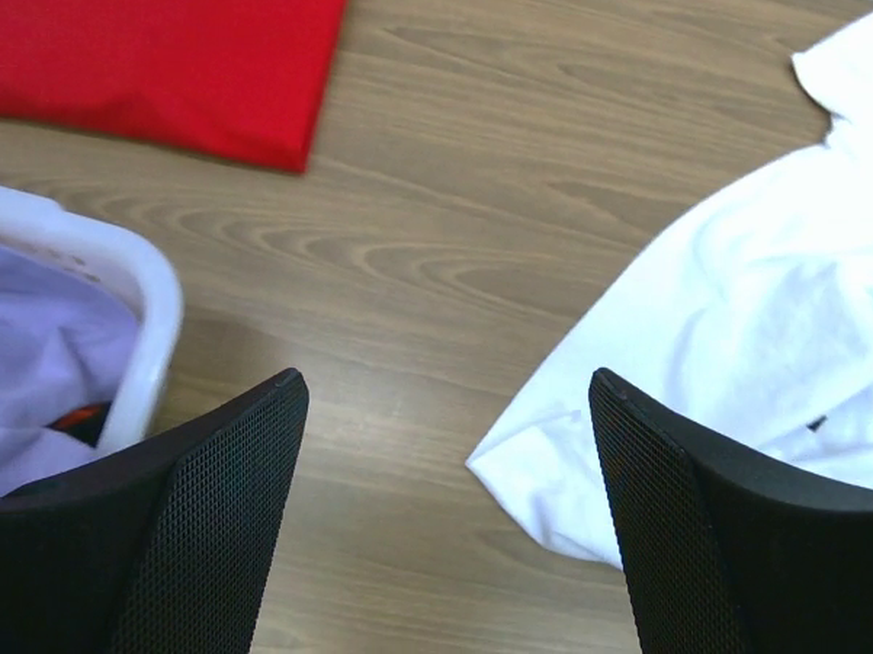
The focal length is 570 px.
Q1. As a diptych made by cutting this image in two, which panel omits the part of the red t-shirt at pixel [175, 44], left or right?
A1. right

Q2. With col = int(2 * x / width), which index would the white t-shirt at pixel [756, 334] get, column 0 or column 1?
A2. column 1

